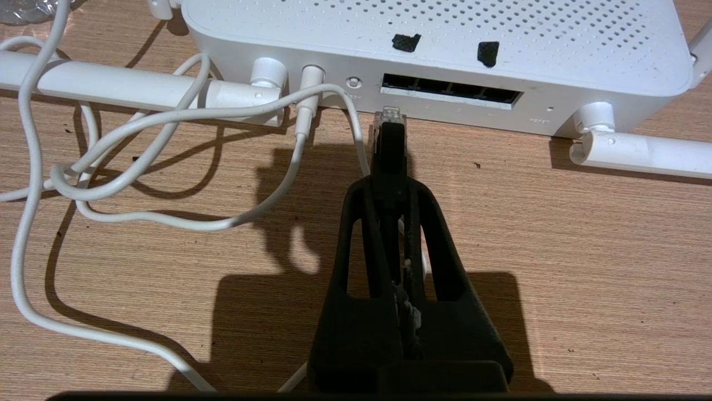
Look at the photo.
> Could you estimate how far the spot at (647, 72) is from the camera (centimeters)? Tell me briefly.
Around 14.2 centimetres.
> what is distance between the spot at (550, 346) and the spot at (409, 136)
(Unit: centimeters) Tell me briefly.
The distance is about 10.1 centimetres.
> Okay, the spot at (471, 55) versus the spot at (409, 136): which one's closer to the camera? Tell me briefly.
The spot at (471, 55) is nearer the lens.
